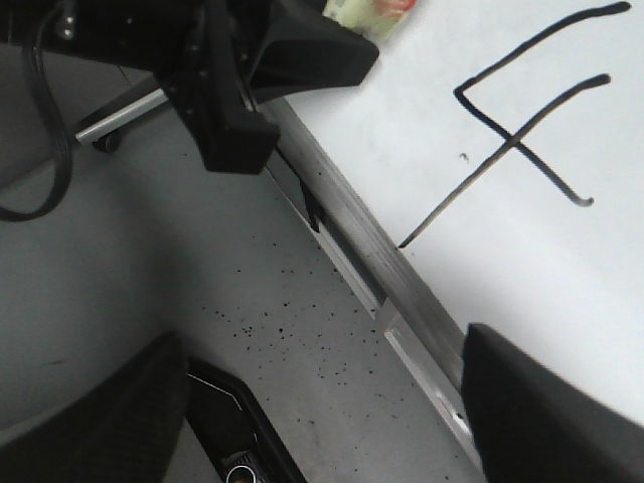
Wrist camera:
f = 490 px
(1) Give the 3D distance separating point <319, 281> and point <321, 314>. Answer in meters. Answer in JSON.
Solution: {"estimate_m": 0.078}
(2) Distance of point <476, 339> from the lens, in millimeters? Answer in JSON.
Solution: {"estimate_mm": 105}
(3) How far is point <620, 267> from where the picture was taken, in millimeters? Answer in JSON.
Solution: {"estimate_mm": 189}
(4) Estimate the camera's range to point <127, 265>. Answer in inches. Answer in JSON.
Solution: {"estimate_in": 47.3}
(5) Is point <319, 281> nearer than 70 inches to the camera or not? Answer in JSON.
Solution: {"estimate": true}
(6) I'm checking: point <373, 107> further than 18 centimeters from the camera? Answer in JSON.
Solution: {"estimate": true}
